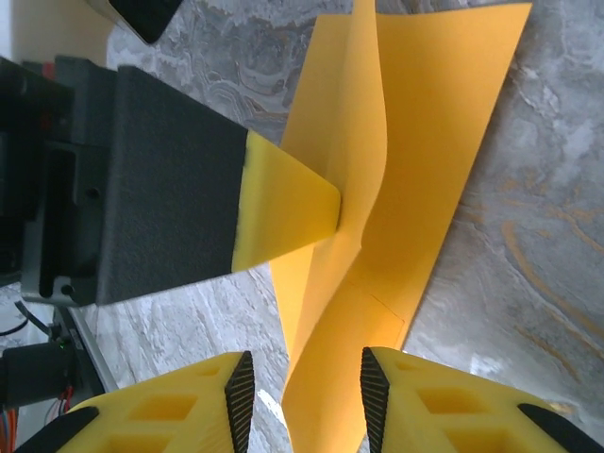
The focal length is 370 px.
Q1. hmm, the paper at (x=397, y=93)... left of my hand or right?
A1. right

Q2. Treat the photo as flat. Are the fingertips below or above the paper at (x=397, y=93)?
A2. below

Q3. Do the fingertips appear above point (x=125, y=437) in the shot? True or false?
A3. true

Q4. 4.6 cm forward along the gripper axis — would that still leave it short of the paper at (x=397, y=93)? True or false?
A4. true

